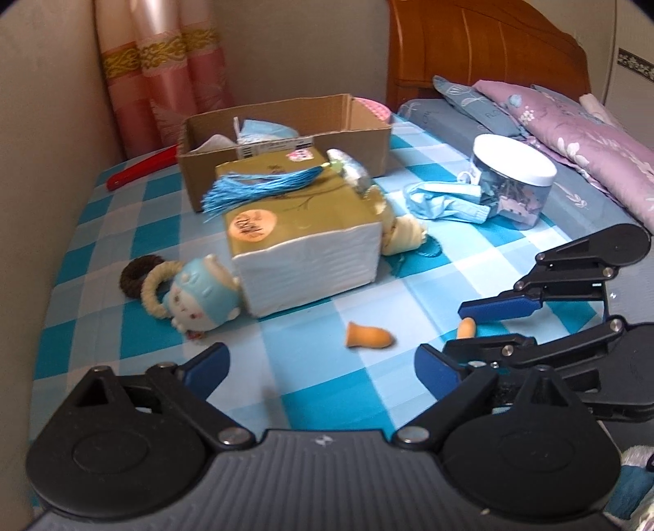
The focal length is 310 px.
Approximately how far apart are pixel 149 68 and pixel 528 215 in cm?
62.5

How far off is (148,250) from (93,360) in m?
0.12

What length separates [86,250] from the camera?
0.27 metres

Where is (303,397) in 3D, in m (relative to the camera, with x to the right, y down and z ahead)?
(-0.012, 0.072, 0.169)

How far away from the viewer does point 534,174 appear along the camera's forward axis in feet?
0.75

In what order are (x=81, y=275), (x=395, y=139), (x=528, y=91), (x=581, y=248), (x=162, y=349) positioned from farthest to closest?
(x=528, y=91) > (x=395, y=139) > (x=81, y=275) > (x=162, y=349) > (x=581, y=248)

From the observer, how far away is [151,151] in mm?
543

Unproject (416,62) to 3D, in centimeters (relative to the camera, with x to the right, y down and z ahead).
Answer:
(35.8, -81.3, 91.8)

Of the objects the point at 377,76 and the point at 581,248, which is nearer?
the point at 581,248

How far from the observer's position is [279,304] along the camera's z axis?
20.4 centimetres

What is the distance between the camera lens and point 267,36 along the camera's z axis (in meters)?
0.86

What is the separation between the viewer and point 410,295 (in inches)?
8.66

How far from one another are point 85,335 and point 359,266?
0.23 metres

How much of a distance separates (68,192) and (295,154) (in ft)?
1.06

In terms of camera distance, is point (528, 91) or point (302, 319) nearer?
point (302, 319)

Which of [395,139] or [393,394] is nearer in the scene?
[393,394]

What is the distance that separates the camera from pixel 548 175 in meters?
0.23

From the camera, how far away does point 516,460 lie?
43 millimetres

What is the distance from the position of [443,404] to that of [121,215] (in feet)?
1.25

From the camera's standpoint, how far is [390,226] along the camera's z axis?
0.23 metres

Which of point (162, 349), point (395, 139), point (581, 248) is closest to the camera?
point (581, 248)

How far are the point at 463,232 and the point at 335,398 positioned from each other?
0.659ft

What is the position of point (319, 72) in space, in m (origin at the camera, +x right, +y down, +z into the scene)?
(-0.014, -0.809, 1.028)
